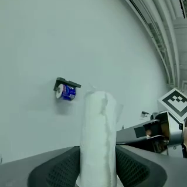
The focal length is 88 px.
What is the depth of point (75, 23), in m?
0.57
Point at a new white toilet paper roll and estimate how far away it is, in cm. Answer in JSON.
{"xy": [97, 140], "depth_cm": 9.1}
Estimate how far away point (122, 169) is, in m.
0.07
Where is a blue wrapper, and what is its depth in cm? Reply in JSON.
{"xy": [66, 91], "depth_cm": 55.1}
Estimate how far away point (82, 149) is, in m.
0.09
